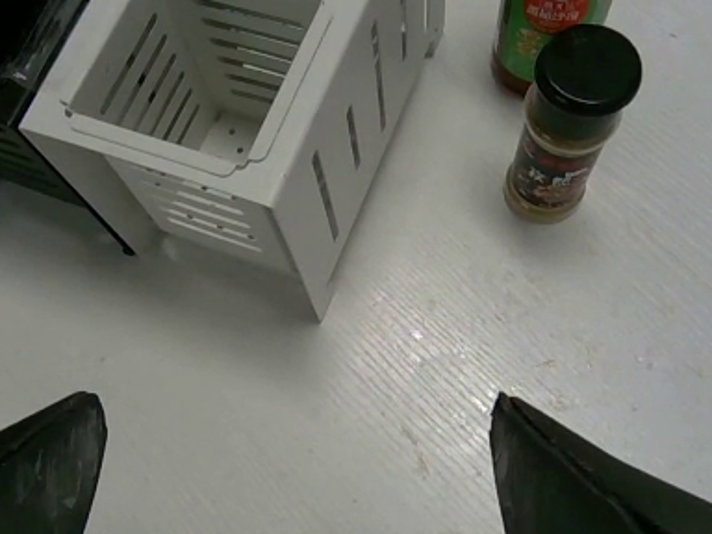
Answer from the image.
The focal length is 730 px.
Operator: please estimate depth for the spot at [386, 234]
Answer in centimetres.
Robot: 38.7
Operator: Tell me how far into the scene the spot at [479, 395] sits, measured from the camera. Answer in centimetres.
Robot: 35.1
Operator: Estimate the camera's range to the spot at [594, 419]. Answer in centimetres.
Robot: 34.3
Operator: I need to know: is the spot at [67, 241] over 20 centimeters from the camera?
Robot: Yes.
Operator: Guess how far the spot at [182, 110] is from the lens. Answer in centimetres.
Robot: 35.7
